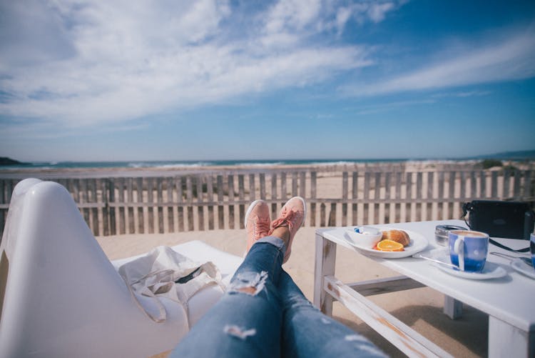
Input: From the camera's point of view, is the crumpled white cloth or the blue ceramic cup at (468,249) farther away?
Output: The crumpled white cloth.
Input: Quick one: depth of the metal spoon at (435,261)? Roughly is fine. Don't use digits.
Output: Seven hundred eleven millimetres.
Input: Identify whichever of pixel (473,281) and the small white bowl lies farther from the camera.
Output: The small white bowl.
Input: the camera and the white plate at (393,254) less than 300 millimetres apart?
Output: No.
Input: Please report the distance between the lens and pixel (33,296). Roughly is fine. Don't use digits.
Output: Five hundred eighty-seven millimetres.
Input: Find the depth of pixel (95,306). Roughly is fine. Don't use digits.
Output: Six hundred sixty-six millimetres.
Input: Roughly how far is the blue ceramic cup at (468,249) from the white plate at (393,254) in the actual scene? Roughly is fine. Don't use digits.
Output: One hundred fifty-five millimetres.
